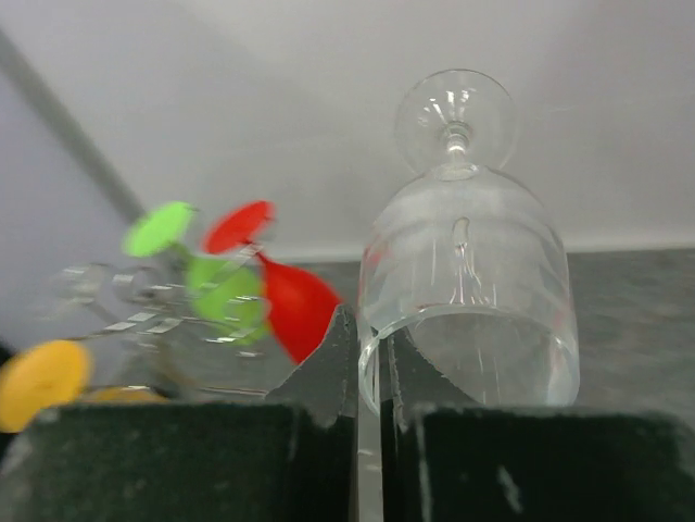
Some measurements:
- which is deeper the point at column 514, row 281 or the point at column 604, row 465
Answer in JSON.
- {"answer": "point at column 514, row 281"}
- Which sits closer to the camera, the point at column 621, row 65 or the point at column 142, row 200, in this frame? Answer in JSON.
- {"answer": "point at column 621, row 65"}
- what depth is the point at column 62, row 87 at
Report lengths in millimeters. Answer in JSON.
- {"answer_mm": 821}
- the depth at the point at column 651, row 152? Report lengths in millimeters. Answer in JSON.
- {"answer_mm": 603}
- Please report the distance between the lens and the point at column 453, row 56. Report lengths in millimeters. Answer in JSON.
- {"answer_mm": 596}
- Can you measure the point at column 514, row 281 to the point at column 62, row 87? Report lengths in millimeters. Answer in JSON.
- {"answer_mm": 923}
